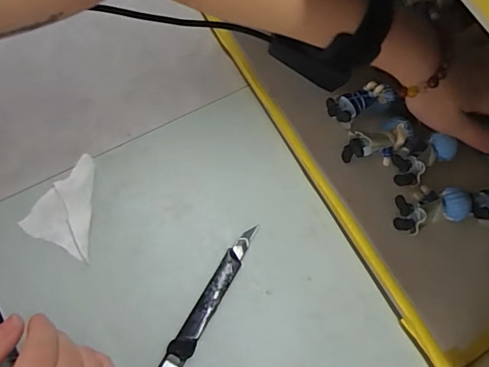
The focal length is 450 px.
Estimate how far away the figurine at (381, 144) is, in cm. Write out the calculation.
Opposite edges: (348, 133), (413, 133)
True size ~ 5.3 cm
Size in pixels = 413 - 348 = 65 px
Distance = focal length * true size / size in pixels = 450 * 5.3 / 65 = 36.7 cm
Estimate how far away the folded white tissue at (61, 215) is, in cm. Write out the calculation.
Opposite edges: (84, 153), (77, 259)
True size ~ 8.3 cm
Size in pixels = sqrt((84 - 77)**2 + (259 - 153)**2) = 106 px
Distance = focal length * true size / size in pixels = 450 * 8.3 / 106 = 35.2 cm
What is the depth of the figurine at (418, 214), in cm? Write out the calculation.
Opposite edges: (393, 220), (472, 209)
True size ~ 6.3 cm
Size in pixels = sqrt((472 - 393)**2 + (220 - 209)**2) = 80 px
Distance = focal length * true size / size in pixels = 450 * 6.3 / 80 = 35.4 cm
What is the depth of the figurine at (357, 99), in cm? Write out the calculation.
Opposite edges: (328, 114), (393, 88)
True size ~ 6.1 cm
Size in pixels = sqrt((393 - 328)**2 + (114 - 88)**2) = 70 px
Distance = focal length * true size / size in pixels = 450 * 6.1 / 70 = 39.2 cm
